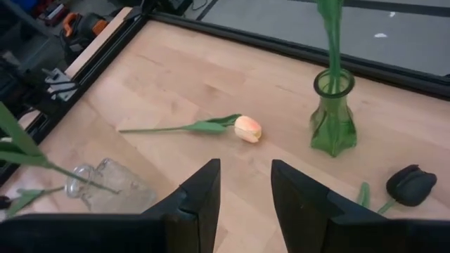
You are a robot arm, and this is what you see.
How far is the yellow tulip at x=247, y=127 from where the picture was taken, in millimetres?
346 mm
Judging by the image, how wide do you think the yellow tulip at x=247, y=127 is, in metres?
0.032 m
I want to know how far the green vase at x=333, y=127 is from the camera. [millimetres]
271 mm
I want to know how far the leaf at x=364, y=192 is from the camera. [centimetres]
27.4 cm
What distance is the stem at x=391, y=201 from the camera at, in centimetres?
26.0 cm
